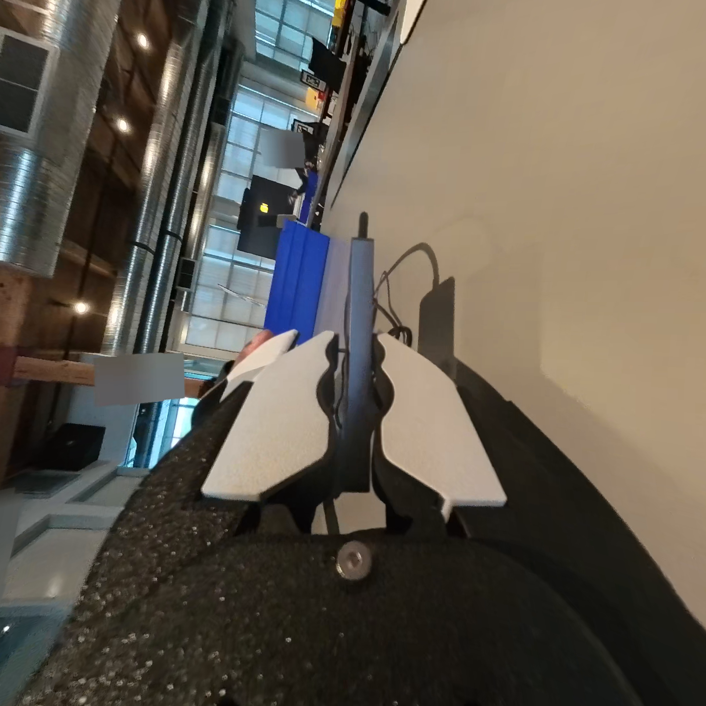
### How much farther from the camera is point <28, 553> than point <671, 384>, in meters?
2.20

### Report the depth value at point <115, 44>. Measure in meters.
3.37

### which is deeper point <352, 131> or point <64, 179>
point <64, 179>

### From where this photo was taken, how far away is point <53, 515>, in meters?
2.57

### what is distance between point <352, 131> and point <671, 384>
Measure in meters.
0.72

